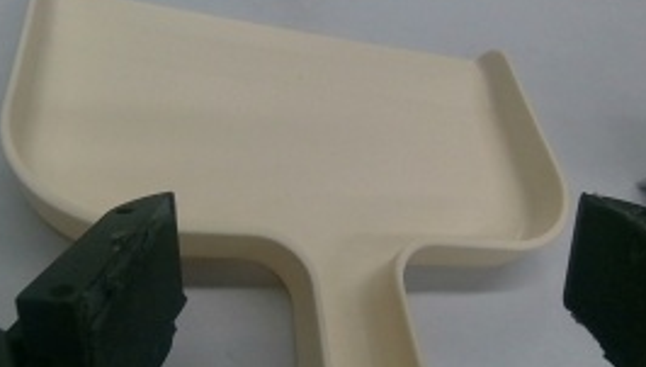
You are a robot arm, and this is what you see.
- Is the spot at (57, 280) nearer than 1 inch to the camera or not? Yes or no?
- No.
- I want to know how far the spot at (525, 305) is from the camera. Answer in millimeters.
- 172 millimeters.
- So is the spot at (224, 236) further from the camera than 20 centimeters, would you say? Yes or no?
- No.
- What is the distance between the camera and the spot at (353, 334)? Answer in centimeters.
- Around 15 centimeters.
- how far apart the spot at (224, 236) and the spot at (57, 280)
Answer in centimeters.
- Somewhere around 7 centimeters.
